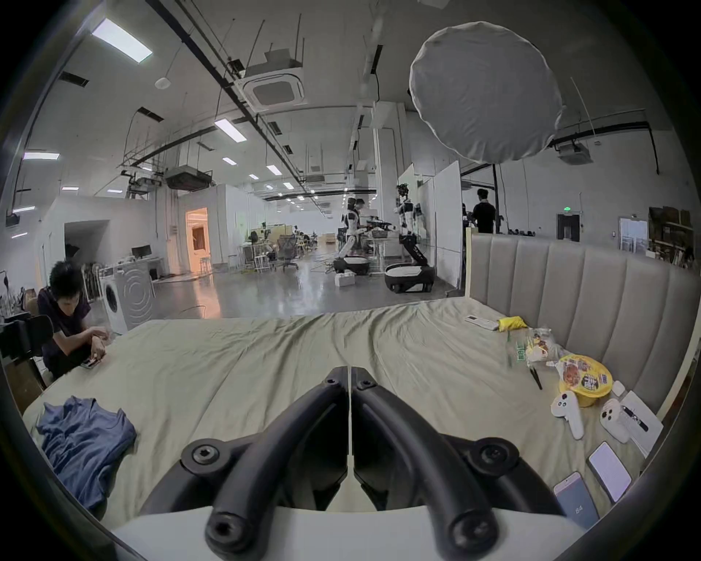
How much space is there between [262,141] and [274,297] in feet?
18.14

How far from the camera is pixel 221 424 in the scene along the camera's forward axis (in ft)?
1.07

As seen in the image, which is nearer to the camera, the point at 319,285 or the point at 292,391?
the point at 292,391

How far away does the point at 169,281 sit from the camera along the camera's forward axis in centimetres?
475.2

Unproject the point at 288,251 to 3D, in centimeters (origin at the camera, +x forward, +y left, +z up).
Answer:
(502.4, 156.9, 74.9)

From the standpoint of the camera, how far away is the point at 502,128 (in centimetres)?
68.5

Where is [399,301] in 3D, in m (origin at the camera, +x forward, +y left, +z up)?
(2.528, -0.609, -0.261)

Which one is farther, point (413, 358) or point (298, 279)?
point (298, 279)

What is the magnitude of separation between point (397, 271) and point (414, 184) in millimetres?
1829

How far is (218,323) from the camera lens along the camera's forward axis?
0.88m

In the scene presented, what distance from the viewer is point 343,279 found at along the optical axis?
3432mm

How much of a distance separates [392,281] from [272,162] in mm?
6420

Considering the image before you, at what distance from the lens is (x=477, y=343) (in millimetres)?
597

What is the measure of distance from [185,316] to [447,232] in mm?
4054

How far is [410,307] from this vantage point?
0.98 m

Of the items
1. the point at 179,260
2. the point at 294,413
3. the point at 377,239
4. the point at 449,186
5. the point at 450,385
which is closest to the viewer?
the point at 294,413

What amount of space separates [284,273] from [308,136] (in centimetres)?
484.4

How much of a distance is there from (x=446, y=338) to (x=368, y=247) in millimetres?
4026

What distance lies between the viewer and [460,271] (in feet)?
8.19

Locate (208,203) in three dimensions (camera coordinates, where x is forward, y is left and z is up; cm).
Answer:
(575.5, 492.3, 267.2)

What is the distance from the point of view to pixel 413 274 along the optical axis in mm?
2718

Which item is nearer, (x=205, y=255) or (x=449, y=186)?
(x=449, y=186)

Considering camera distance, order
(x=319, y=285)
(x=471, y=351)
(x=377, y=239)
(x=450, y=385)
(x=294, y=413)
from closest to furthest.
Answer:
(x=294, y=413) → (x=450, y=385) → (x=471, y=351) → (x=319, y=285) → (x=377, y=239)
